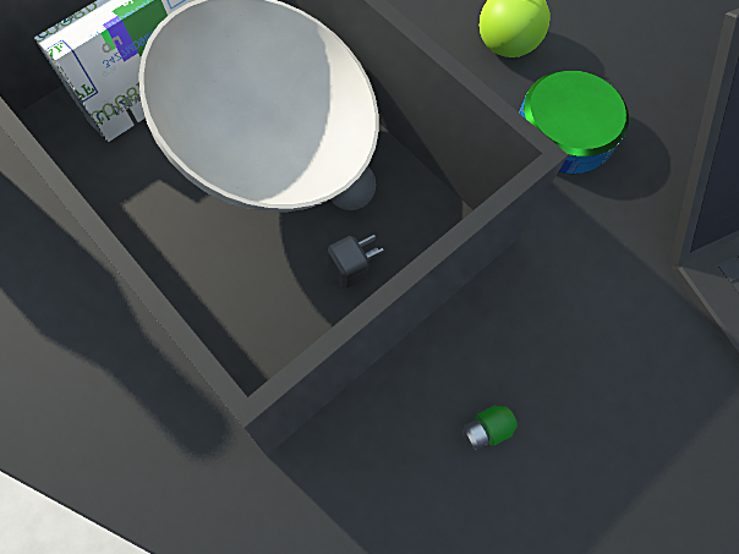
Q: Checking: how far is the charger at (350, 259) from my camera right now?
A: 475mm.
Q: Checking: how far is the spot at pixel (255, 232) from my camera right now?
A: 516mm.
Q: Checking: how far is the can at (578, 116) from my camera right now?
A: 533mm.
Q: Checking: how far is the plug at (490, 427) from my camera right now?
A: 445mm.
